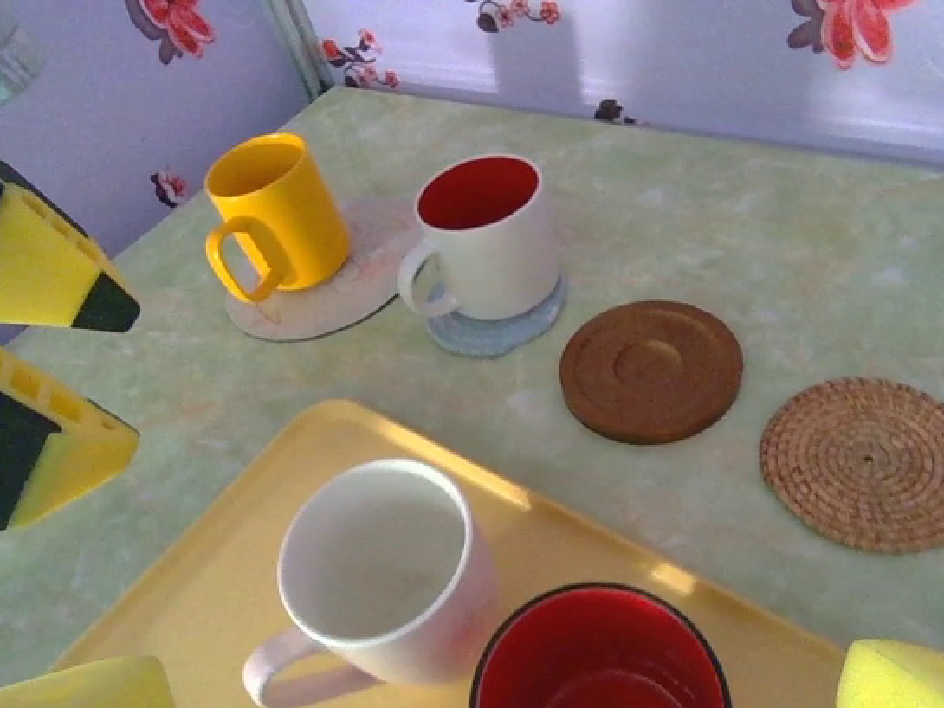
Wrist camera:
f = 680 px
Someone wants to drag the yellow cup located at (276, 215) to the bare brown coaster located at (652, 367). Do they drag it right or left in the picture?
right

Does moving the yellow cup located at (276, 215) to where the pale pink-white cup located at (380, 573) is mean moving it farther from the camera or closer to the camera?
closer

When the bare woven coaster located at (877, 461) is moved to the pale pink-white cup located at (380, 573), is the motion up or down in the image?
down

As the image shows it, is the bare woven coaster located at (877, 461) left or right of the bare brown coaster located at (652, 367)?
right

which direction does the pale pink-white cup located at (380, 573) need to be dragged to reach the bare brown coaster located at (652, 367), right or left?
right

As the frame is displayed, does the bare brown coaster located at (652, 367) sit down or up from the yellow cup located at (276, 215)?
down

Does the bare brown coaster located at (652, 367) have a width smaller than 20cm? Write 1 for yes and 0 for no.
1

